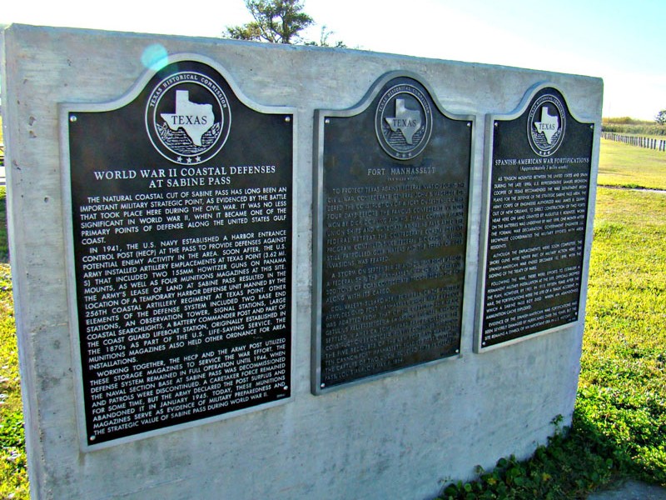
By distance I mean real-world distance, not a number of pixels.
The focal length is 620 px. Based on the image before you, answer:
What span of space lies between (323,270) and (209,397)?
0.98 m

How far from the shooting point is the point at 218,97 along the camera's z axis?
3213 mm

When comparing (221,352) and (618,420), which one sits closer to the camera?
(221,352)

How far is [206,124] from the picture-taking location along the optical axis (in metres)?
3.19

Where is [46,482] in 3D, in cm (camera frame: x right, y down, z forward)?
(-145, 117, 316)

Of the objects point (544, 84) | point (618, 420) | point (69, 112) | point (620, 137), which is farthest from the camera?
point (620, 137)

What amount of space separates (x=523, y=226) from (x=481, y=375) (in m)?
1.19

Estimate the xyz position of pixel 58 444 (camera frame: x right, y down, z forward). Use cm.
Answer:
(-139, 98, 315)

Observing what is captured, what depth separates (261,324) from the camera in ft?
11.7

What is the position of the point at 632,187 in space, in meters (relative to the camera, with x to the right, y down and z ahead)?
(10.79, -2.27, 22.52)

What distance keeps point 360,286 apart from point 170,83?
65.9 inches

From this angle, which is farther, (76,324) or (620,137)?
(620,137)

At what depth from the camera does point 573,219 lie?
507 centimetres

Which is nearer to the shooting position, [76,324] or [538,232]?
[76,324]

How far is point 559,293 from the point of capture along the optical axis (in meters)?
5.16

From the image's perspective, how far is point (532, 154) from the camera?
15.4 ft

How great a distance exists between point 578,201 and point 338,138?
2.43 meters

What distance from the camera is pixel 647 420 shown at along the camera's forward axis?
18.6 feet

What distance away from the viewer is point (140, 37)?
300 cm

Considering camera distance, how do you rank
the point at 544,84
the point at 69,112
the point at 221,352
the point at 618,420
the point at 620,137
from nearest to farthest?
the point at 69,112 → the point at 221,352 → the point at 544,84 → the point at 618,420 → the point at 620,137

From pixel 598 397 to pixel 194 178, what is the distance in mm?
4784

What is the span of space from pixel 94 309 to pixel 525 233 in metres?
3.18

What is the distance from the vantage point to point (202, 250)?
10.8ft
